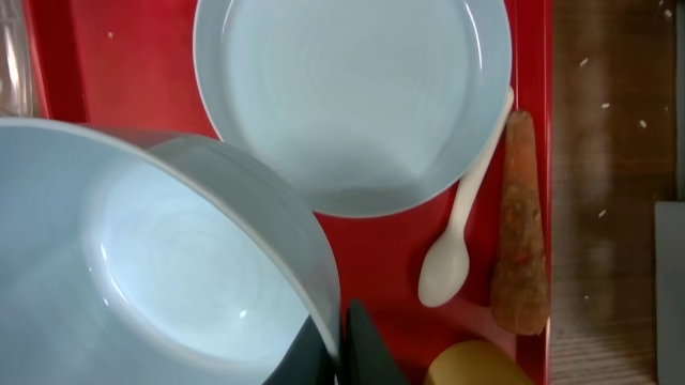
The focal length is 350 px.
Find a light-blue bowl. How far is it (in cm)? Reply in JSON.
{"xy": [355, 86], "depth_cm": 21.8}
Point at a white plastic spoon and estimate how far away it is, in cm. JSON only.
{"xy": [445, 262], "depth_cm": 23.2}
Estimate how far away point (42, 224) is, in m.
0.107
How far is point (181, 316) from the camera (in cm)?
12.7
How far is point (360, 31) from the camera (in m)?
0.215
